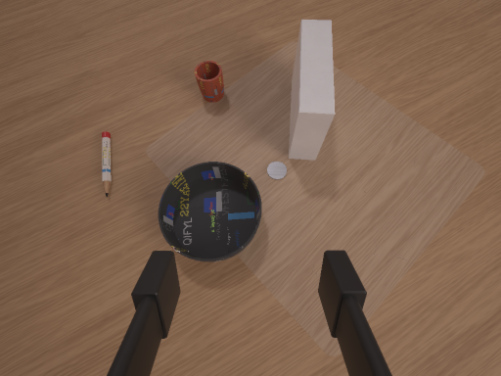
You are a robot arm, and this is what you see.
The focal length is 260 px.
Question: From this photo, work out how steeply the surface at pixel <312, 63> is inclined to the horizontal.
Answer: 0°.

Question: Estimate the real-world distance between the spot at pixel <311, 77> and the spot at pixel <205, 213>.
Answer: 19 cm.

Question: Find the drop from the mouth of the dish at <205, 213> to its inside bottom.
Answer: 3 cm.

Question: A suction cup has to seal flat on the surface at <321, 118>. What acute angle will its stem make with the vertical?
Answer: 90°.

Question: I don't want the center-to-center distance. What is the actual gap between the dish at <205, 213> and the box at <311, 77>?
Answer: 7 cm.

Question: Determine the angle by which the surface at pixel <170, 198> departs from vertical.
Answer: 6°.

